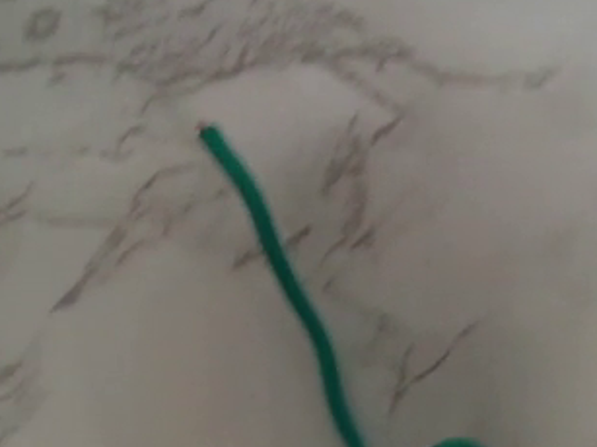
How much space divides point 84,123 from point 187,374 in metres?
0.040

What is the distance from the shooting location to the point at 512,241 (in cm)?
10.8

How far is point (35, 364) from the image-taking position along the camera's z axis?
118mm

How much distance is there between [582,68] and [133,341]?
0.076 m

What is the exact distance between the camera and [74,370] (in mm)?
118

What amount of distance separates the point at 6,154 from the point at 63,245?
0.61 inches

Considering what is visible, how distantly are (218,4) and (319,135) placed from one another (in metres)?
0.023

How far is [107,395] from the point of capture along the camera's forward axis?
0.117 meters

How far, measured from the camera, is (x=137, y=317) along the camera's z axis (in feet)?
0.379

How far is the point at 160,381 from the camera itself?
0.116 metres

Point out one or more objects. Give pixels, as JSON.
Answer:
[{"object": "green cable", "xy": [327, 379]}]

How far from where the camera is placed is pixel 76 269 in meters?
0.116

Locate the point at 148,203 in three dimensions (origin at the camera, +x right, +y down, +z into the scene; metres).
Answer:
(-0.022, -0.003, 0.114)

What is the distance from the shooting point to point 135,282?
11.5 centimetres

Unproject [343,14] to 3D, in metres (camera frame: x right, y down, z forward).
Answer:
(0.006, -0.029, 0.108)
